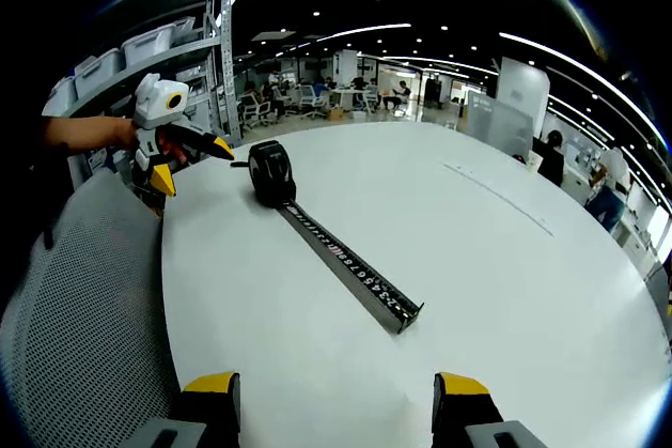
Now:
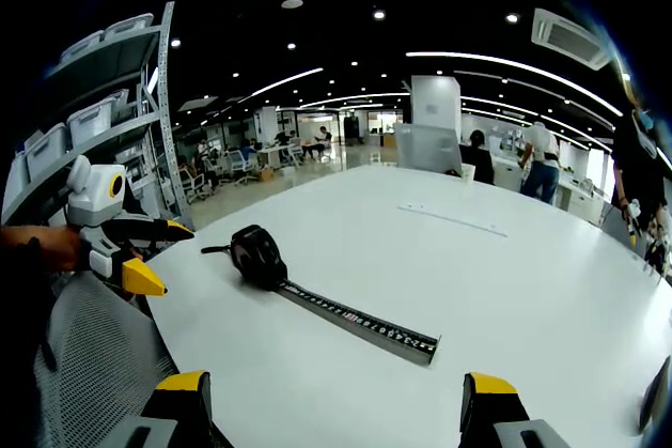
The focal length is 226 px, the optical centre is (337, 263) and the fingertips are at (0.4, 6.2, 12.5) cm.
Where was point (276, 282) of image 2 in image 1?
[281, 201]
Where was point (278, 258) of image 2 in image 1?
[288, 176]
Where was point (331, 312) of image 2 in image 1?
[319, 241]
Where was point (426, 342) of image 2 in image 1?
[404, 306]
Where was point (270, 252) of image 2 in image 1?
[279, 168]
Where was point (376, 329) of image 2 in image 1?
[355, 271]
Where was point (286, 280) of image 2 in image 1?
[292, 201]
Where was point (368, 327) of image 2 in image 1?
[347, 266]
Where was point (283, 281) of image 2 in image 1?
[288, 201]
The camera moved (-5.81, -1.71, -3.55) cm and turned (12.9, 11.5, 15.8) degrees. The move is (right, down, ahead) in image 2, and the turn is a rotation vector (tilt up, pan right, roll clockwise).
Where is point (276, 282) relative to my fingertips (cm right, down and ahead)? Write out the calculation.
Match in image 1: (281, 201)
Lens distortion: small
With the camera's turn undone = (281, 201) rotated by (-12.9, -11.5, -15.8) degrees = (224, 275)
Parallax in x = 224 − 276 = -52 px
Pixels from centre = 224 − 337 = -113 px
Depth = (focal length × move right − pixels from centre × move ahead) ÷ parallax = (226 × (-5.81) − (-113) × (-3.55)) ÷ (-52) = (-1313.06 − 401.15) ÷ (-52) = -1714.21 ÷ (-52) = 33.0 cm
Right of the camera ≈ -9.2 cm
Down from the camera ≈ 2.9 cm
From the fingertips = (right, down, depth) − fingertips = (-9.2, 2.9, 33.0) − (0.4, 6.2, 12.5) = (-9.6, -3.3, 20.5) cm
Would closing now pinch that exact spot? no
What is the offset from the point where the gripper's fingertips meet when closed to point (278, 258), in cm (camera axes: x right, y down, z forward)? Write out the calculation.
Match in image 1: (288, 176)
Lens distortion: small
With the camera's turn undone = (288, 176) rotated by (-12.9, -11.5, -15.8) degrees = (226, 249)
Parallax in x = 226 − 278 = -52 px
Pixels from centre = 226 − 337 = -111 px
Depth = (focal length × move right − pixels from centre × move ahead) ÷ parallax = (226 × (-5.81) − (-111) × (-3.55)) ÷ (-52) = (-1313.06 − 394.05) ÷ (-52) = -1707.11 ÷ (-52) = 32.8 cm
Right of the camera ≈ -8.8 cm
Down from the camera ≈ -0.8 cm
From the fingertips = (right, down, depth) − fingertips = (-8.8, -0.8, 32.8) − (0.4, 6.2, 12.5) = (-9.2, -7.0, 20.3) cm
Would closing now pinch that exact spot? no
